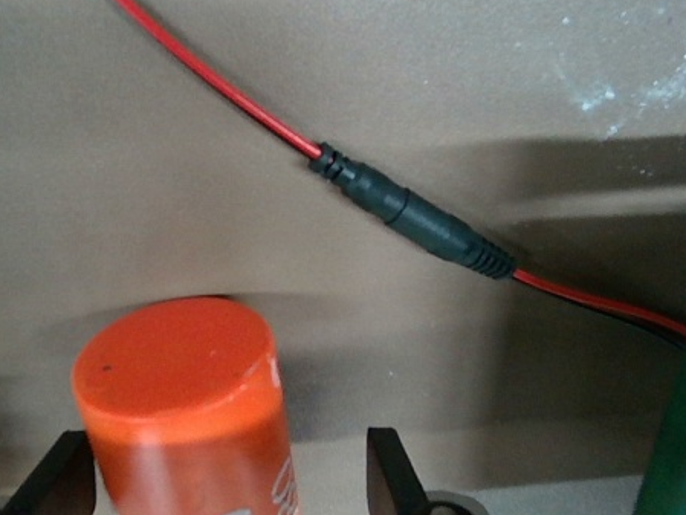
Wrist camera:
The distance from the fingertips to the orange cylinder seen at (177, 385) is 53 millimeters.
